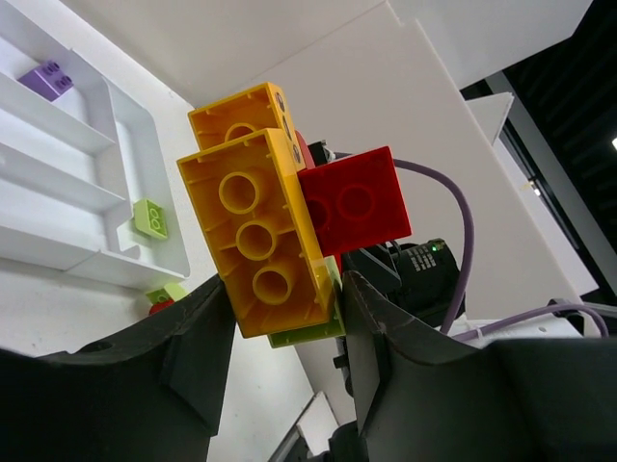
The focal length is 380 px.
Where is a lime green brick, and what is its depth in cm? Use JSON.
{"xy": [148, 214], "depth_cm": 45.0}
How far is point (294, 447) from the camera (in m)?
0.560
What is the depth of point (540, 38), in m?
1.226
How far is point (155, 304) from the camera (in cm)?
39.6
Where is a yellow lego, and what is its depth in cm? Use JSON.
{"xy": [243, 185], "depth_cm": 12.6}
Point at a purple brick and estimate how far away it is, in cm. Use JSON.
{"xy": [45, 79], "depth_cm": 38.3}
